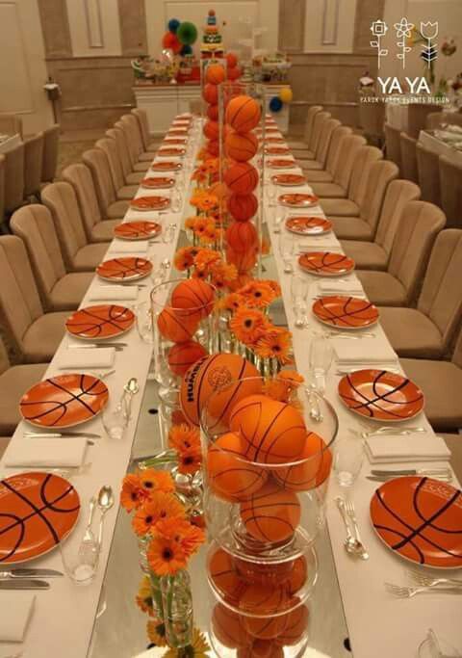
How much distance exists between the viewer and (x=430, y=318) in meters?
2.61

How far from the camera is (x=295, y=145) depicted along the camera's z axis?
625cm

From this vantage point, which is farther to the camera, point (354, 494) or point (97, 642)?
point (354, 494)

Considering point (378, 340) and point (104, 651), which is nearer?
point (104, 651)

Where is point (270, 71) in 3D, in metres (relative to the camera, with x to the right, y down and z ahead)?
(0.59, -3.77, 8.59)

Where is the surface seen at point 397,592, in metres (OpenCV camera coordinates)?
(0.31, 0.49, 1.09)

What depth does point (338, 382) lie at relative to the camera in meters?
1.72

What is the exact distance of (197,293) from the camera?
149 centimetres

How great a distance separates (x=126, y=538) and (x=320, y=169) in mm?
4695

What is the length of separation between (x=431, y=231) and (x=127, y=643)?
2.22 m

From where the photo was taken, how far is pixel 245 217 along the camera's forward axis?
222 centimetres

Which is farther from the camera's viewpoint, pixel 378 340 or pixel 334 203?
pixel 334 203

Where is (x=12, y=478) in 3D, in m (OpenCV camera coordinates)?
(-0.49, 0.33, 1.31)

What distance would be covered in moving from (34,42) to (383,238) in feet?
23.8

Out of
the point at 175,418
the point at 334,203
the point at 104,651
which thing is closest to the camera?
the point at 104,651

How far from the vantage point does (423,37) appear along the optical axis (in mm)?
8297

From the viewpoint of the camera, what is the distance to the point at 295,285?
220 cm

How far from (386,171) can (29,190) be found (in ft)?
10.9

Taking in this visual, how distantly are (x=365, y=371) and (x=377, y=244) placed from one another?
2.01m

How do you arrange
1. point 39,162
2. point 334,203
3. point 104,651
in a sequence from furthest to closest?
1. point 39,162
2. point 334,203
3. point 104,651

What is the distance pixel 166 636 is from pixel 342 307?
1387 mm

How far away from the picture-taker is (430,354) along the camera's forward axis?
2430 millimetres

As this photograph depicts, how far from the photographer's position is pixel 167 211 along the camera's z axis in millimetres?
3326
